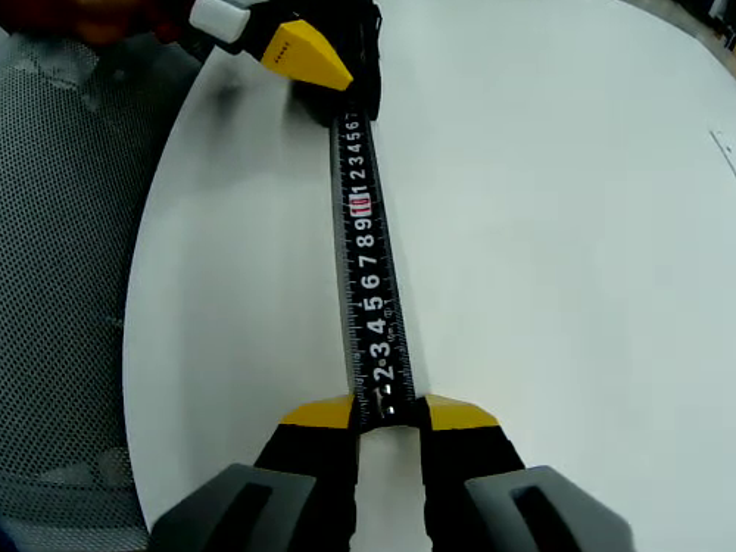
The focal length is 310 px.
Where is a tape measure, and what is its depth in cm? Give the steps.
Position in the image: (374, 326)
Edges: (338, 275), (394, 266)
Size in pixels = √((394 − 338)² + (275 − 266)²) = 57 px
Actual size ≈ 2.4 cm
Distance = focal length × actual size ÷ size in pixels = 310 × 2.4 ÷ 57 = 13.1 cm
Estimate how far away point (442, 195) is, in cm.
16.9
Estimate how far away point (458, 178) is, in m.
0.173
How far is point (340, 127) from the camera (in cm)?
17.1
